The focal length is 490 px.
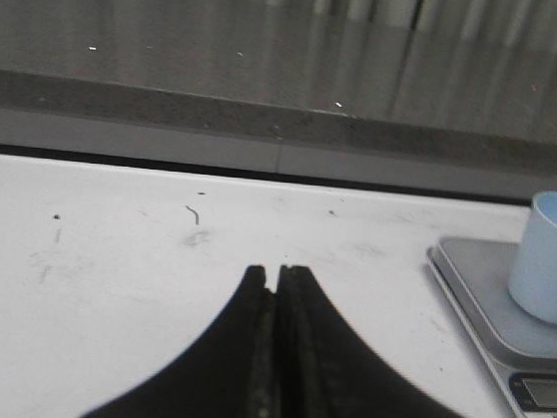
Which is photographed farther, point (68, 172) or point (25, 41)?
point (25, 41)

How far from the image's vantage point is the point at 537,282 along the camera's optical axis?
0.38m

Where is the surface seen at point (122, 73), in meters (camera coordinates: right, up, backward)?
(-0.172, 0.149, -0.537)

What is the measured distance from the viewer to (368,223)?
549 millimetres

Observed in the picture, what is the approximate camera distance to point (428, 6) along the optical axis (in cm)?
113.2

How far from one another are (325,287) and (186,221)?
15.4 cm

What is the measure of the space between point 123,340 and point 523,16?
1.21 metres

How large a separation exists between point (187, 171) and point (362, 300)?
0.881ft

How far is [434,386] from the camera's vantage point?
36.6cm

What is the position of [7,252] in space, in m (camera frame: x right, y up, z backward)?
(-0.220, -0.035, -0.404)

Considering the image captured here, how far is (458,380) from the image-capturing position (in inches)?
14.76

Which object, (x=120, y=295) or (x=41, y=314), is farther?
(x=120, y=295)

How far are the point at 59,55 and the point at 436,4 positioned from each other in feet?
2.97

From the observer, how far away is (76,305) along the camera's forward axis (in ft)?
1.21

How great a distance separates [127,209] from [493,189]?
0.47 metres

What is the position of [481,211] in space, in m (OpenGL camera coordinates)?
(0.260, -0.004, -0.627)

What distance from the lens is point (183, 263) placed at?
43.3cm

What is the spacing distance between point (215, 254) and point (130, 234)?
0.08 metres

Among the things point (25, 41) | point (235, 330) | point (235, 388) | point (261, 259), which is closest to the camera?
point (235, 388)

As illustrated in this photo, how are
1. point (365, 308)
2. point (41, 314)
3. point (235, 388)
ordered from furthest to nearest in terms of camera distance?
point (365, 308) → point (41, 314) → point (235, 388)

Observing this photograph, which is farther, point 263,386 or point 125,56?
point 125,56

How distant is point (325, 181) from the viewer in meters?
0.61

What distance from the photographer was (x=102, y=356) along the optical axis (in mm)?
335
